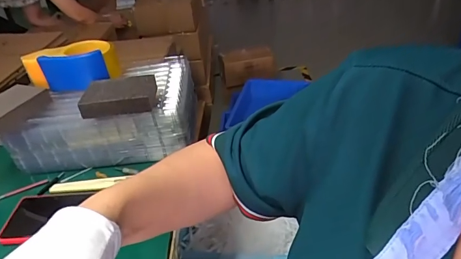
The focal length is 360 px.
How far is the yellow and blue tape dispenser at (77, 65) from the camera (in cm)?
61.7
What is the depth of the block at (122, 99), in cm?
53.7
